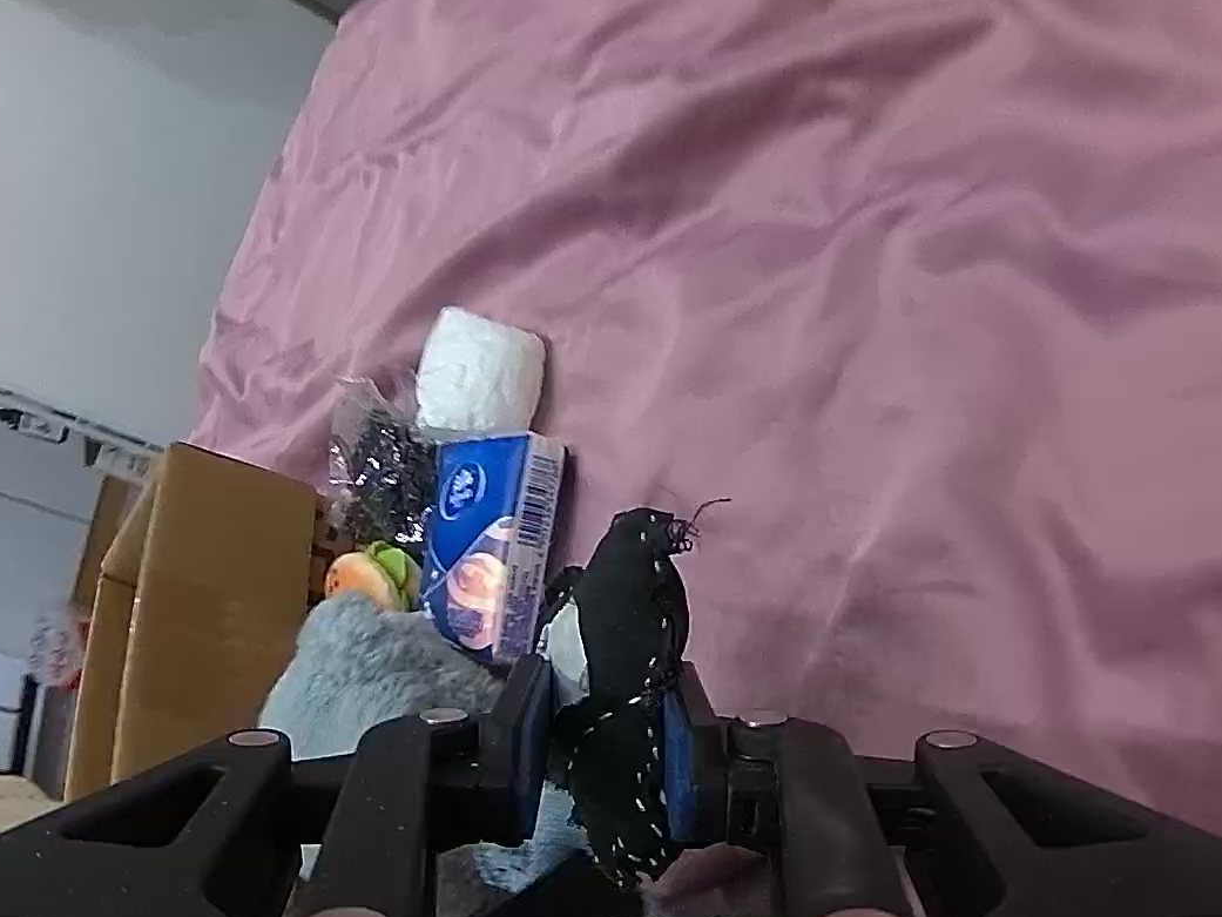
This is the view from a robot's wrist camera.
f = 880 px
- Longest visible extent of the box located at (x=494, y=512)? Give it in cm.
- approx. 6.7 cm
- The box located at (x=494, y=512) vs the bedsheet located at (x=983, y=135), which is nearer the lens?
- the bedsheet
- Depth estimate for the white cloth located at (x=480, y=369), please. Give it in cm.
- approx. 28.8 cm
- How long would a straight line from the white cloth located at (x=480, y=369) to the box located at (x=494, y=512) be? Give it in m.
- approx. 0.052 m
